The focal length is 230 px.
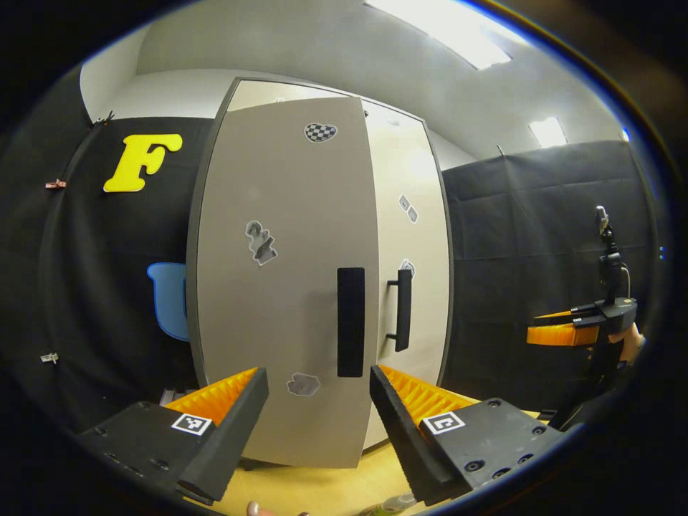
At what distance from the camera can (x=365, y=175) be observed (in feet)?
0.915

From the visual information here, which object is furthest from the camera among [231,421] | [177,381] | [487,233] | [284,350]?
[487,233]

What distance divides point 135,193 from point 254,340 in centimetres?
74.3

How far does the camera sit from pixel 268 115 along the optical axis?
0.299 metres

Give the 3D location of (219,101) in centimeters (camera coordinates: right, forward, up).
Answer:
(-57.2, 74.4, 88.2)

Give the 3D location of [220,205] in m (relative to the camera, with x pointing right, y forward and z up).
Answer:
(-0.178, 0.291, 0.089)

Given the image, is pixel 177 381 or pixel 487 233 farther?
pixel 487 233

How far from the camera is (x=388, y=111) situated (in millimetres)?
487

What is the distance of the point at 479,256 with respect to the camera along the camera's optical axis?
1.046 metres

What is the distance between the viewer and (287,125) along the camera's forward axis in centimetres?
29.3

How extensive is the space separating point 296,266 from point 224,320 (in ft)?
0.451

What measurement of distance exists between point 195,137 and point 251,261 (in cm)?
82.4

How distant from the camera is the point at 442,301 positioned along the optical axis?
1.572 feet

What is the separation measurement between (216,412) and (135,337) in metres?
0.783

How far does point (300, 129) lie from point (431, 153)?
39.1 centimetres

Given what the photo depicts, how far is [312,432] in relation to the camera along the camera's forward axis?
0.259 meters

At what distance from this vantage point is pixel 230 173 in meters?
0.295

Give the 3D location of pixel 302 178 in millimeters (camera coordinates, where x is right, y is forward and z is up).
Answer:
(-54, 285, 120)

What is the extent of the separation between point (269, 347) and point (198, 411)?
0.214m

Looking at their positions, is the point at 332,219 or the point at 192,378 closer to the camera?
the point at 332,219

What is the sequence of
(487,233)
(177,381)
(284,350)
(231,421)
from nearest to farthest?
(231,421) < (284,350) < (177,381) < (487,233)

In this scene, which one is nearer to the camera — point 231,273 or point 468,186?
point 231,273

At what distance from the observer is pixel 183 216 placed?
63.0 centimetres
